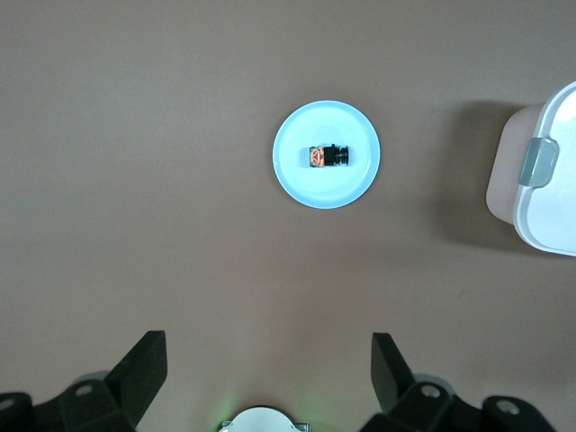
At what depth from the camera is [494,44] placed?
579mm

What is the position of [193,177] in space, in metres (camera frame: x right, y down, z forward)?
(-0.177, -0.077, 0.639)

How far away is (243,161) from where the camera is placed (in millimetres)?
631

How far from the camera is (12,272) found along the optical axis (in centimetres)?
68.5

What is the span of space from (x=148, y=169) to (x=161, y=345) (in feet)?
1.810

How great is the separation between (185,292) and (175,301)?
0.028 metres

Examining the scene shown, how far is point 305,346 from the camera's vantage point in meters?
0.699

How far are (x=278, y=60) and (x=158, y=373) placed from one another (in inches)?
22.19

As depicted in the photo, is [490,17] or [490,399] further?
[490,17]

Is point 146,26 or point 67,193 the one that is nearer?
point 146,26

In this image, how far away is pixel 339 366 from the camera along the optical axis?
2.315 feet

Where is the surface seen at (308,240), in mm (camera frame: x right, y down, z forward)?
(33, 39, 656)

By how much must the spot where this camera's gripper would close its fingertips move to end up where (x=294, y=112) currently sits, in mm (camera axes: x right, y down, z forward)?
(17, -245, 430)

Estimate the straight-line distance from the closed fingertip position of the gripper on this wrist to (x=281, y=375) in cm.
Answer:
60.7

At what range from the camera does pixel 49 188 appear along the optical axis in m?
0.650

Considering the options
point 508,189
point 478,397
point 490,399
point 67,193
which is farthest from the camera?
point 478,397

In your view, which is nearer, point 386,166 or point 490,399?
point 490,399

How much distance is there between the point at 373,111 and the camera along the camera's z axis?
60.7cm

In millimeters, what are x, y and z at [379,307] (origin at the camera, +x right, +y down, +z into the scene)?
(172, 170, 678)

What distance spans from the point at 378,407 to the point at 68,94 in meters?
0.850

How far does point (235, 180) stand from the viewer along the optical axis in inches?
25.11

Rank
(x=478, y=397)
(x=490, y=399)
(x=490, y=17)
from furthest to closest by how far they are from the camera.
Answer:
(x=478, y=397) → (x=490, y=17) → (x=490, y=399)

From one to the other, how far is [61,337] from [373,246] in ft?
2.154

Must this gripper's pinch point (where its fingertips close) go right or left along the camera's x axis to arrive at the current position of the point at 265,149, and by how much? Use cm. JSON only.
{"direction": "left", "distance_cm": 3.4}

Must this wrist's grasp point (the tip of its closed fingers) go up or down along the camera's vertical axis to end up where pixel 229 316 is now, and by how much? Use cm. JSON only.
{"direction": "down", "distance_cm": 12.9}

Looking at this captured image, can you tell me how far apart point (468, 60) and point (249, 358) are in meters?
0.684

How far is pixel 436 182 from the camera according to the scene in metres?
0.628
